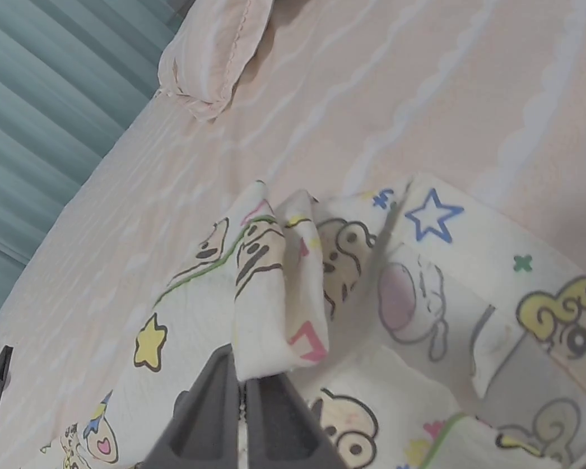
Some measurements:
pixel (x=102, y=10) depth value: 946 mm
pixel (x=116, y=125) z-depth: 1247 mm
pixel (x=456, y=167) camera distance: 142 mm
